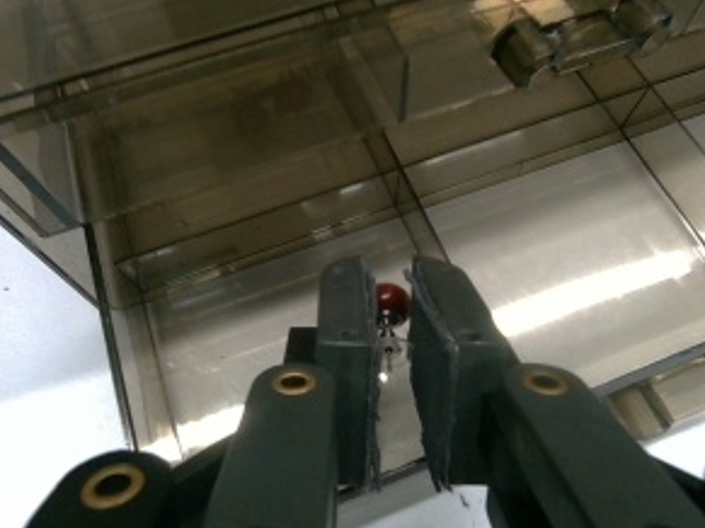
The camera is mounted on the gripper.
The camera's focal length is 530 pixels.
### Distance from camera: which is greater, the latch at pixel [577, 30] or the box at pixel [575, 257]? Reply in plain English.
The farther one is the box.

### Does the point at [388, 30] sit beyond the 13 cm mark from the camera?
no

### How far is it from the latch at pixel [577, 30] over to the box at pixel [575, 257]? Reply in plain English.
Roughly 6.1 cm in a straight line.

